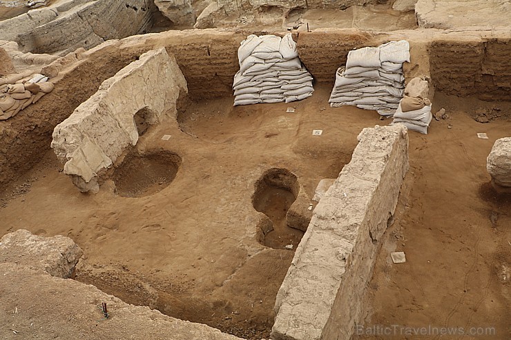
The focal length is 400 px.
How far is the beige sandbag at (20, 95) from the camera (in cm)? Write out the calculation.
Edges: (11, 97), (31, 93)
Actual span ≈ 36.8 cm
Span in the image = √((31 - 11)² + (97 - 93)²) = 20 px
Distance = focal length · actual span / span in the image = 400 · 36.8 / 20 = 736.0 cm
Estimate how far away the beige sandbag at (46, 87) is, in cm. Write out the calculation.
Edges: (36, 84), (53, 84)
Actual span ≈ 32.4 cm
Span in the image = 53 - 36 = 17 px
Distance = focal length · actual span / span in the image = 400 · 32.4 / 17 = 762.4 cm
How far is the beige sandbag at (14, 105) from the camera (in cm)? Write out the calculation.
Edges: (5, 112), (19, 100)
Actual span ≈ 35.3 cm
Span in the image = √((19 - 5)² + (112 - 100)²) = 18 px
Distance = focal length · actual span / span in the image = 400 · 35.3 / 18 = 784.4 cm
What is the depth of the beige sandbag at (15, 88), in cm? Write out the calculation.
Edges: (8, 91), (24, 89)
Actual span ≈ 30.9 cm
Span in the image = √((24 - 8)² + (91 - 89)²) = 16 px
Distance = focal length · actual span / span in the image = 400 · 30.9 / 16 = 772.5 cm
